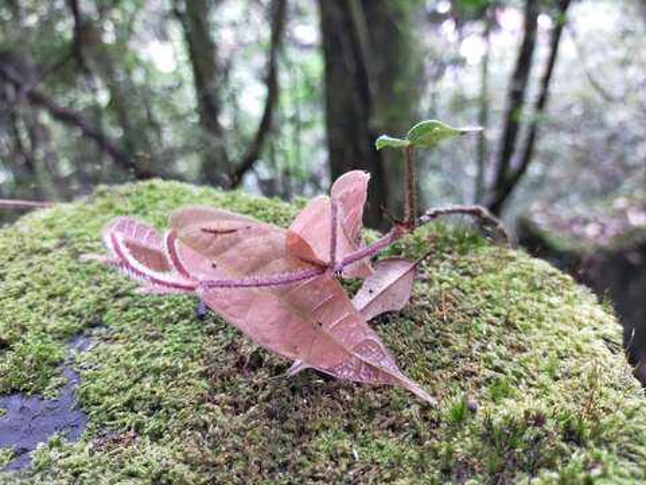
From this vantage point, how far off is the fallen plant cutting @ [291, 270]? 33.0 cm
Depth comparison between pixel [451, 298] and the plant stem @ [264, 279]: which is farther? pixel [451, 298]
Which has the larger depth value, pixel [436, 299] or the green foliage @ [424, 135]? pixel [436, 299]
